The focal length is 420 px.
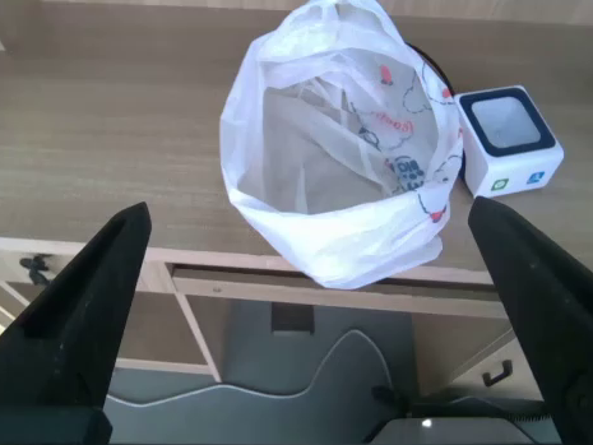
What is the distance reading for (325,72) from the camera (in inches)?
21.19

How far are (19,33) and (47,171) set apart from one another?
0.960 ft

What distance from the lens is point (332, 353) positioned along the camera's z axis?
102.9cm

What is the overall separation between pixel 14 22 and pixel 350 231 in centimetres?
59.6

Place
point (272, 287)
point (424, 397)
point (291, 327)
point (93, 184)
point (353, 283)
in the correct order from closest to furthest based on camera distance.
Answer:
point (353, 283) → point (93, 184) → point (272, 287) → point (424, 397) → point (291, 327)

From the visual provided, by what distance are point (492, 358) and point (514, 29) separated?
511 millimetres

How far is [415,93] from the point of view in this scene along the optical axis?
487mm

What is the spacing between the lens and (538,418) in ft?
3.271

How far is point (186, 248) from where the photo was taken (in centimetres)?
41.1

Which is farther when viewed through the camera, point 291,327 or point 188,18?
point 291,327

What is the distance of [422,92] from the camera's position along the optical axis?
18.85 inches

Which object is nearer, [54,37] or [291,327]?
[54,37]

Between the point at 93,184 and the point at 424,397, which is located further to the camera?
the point at 424,397

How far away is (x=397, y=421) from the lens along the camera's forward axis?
908mm

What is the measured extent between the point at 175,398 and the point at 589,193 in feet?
2.857

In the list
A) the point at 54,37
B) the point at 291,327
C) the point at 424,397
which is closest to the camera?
the point at 54,37

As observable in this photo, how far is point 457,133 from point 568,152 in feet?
0.600

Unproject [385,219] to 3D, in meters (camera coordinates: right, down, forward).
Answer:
(0.069, -0.001, 0.345)

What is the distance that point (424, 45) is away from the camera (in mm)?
644

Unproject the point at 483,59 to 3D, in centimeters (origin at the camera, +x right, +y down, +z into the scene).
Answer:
(26.4, -23.2, 62.8)

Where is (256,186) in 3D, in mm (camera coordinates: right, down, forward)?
(-39, -33, 403)

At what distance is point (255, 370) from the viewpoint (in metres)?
0.993

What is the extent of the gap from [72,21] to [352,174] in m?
0.501
